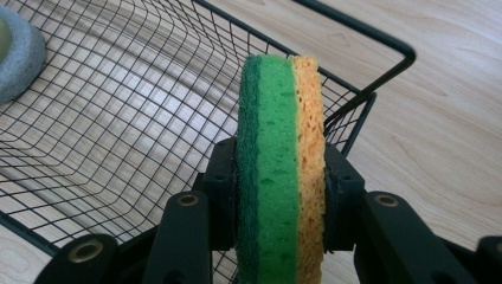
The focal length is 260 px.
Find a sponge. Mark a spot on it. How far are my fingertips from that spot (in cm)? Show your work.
Where the fingertips would meet: pixel (270, 156), depth ≈ 11.2 cm
Sponge: pixel (280, 131), depth ≈ 7.5 cm
Forward = object depth − fingertip depth = 7.5 − 11.2 = -3.7 cm
Right of the fingertips ≈ 0.0 cm
Down from the fingertips ≈ -0.9 cm
Distance = √(forward² + right² + down²) = √((-3.7)² + 0.0² + (-0.9)²) = 3.8 cm
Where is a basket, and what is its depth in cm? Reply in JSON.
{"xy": [115, 123], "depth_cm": 20.6}
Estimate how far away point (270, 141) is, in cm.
7.4
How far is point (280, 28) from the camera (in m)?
0.226
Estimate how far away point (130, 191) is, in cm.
19.5
